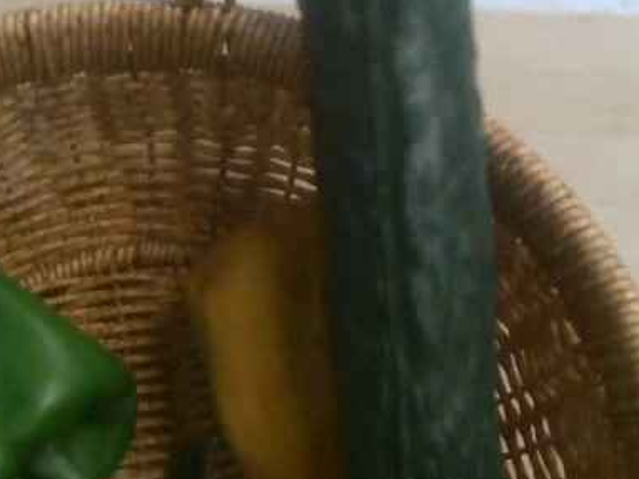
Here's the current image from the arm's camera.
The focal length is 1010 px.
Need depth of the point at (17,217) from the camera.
around 290 millimetres

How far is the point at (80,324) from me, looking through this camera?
around 294 millimetres

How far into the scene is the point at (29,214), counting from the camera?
around 291 millimetres

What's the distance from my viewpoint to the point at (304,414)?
around 233 millimetres

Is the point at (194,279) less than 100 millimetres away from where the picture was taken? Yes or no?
no

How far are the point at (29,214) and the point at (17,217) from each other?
around 3 millimetres

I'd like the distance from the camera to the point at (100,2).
around 258 millimetres

